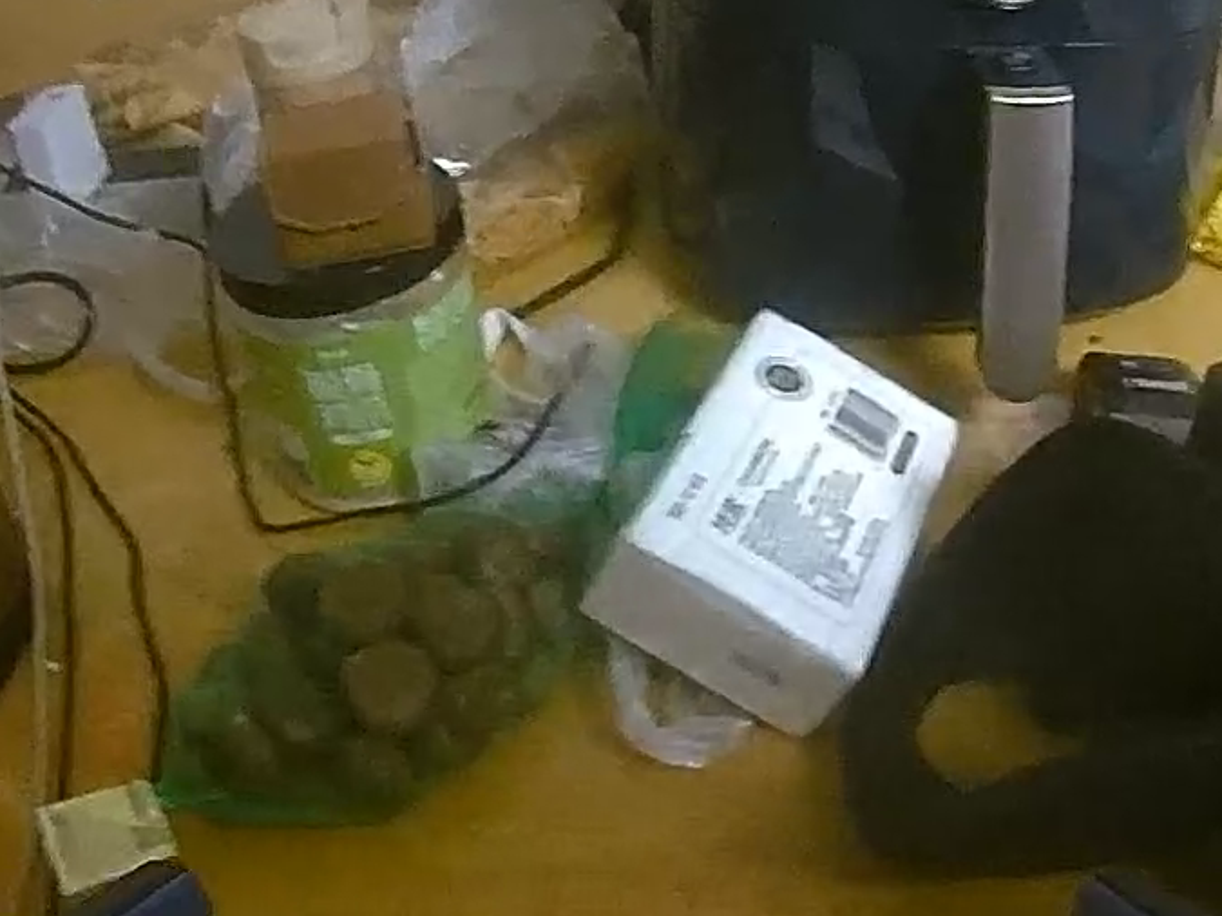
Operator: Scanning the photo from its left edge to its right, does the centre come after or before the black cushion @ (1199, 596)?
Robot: before
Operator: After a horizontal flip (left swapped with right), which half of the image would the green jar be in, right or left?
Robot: right
